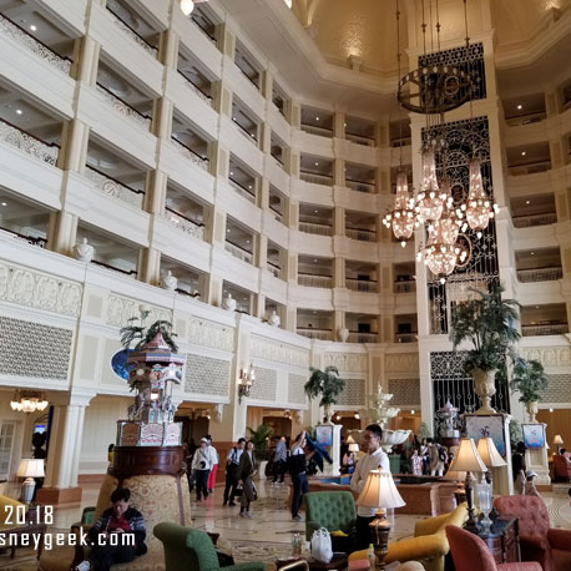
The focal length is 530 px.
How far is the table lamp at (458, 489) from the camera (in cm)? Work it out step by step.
Edge pixels: (450, 465), (466, 499)
Real span ≈ 36.0 cm
Span in pixels = √((466 − 450)² + (499 − 465)²) = 38 px
Depth = focal length × real span ÷ span in pixels = 530 × 36.0 ÷ 38 = 502.1 cm
